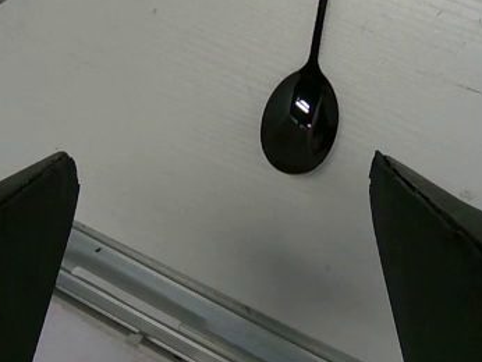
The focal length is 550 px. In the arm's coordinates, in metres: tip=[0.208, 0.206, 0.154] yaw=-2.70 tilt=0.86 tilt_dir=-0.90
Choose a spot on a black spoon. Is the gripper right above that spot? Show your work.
Black spoon: pixel (298, 124)
Where the gripper would land: (293, 126)
Gap right in the image ≈ 0.001 m
Gap up in the image ≈ 0.000 m
Image right, in the arm's axes = (cos(yaw), sin(yaw)) = (cos(-2.70), sin(-2.70)) = (-0.904, -0.427)
Image up, in the arm's axes = (-sin(yaw), cos(yaw)) = (0.427, -0.904)
Move = gap right × image right + gap up × image up = 0.001 × (-0.904, -0.427) + 0.000 × (0.427, -0.904) = (-0.001, 0.000) m
New position = tip + move = (0.208, 0.206) + (-0.001, 0.000) = (0.207, 0.206) m
Distance to move = √((-0.001)² + 0.000²) = 0.001 m
Lined up (within 0.02 m)? 0.001 < 0.02, so yes
